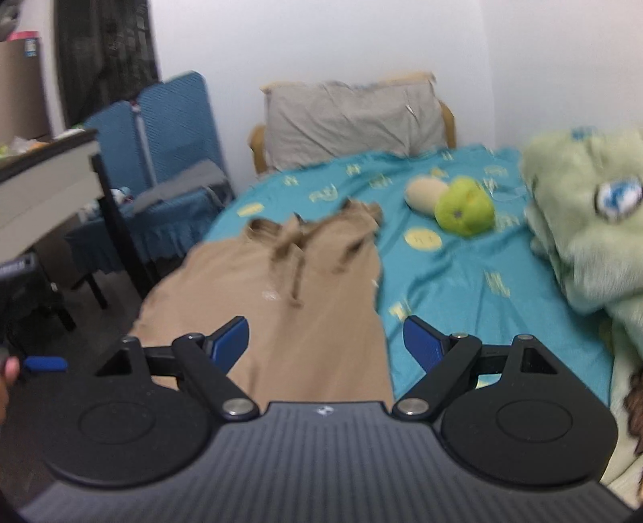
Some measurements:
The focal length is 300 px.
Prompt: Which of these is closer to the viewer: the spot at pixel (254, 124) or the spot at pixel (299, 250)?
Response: The spot at pixel (299, 250).

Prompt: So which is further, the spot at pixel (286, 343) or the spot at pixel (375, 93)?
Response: The spot at pixel (375, 93).

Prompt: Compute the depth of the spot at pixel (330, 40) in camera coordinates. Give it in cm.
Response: 105.3 centimetres.

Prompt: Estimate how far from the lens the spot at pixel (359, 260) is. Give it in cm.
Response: 41.6 centimetres.

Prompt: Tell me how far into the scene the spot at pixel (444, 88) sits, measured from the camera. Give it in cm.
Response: 116.3 centimetres.

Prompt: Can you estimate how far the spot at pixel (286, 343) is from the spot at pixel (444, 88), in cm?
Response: 135.2 centimetres.

